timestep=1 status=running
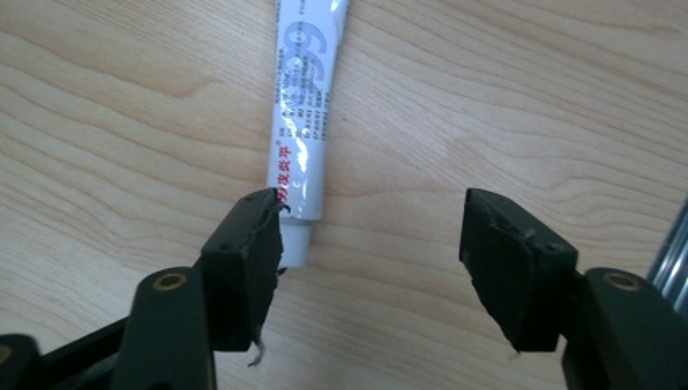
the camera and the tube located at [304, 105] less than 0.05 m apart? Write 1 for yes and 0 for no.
0
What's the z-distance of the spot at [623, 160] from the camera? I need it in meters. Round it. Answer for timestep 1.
0.15 m
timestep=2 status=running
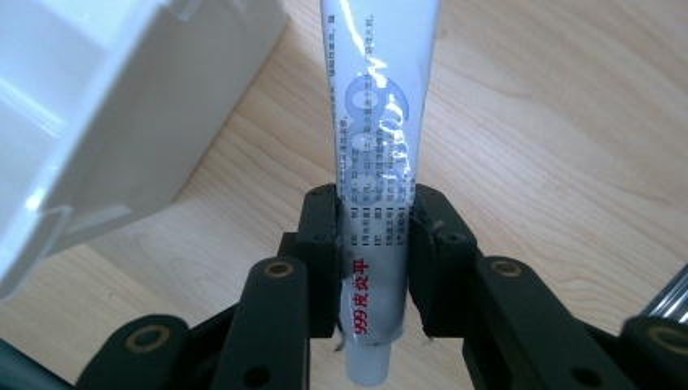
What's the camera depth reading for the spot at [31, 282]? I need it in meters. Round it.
0.25 m
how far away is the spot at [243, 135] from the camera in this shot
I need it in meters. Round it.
0.23 m
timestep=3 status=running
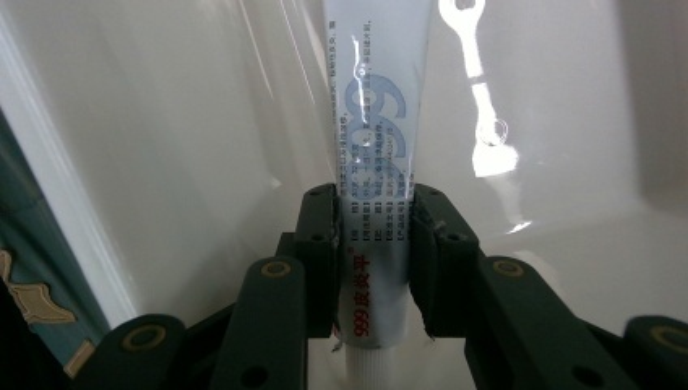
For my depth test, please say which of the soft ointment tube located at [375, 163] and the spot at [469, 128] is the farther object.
the spot at [469, 128]
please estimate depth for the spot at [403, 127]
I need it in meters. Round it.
0.08 m
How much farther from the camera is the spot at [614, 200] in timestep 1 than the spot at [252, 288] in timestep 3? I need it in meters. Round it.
0.08 m
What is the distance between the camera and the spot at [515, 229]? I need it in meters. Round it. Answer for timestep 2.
0.23 m
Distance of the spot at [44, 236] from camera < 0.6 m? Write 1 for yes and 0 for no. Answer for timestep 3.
1
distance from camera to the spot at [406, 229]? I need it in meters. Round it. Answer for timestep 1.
0.15 m
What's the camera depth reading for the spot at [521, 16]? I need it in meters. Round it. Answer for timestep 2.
0.21 m
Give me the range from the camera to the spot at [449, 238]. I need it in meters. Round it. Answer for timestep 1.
0.15 m
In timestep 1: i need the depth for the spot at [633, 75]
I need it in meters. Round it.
0.15 m
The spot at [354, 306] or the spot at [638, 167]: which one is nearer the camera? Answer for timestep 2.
the spot at [354, 306]
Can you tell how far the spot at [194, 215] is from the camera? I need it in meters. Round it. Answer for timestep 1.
0.14 m
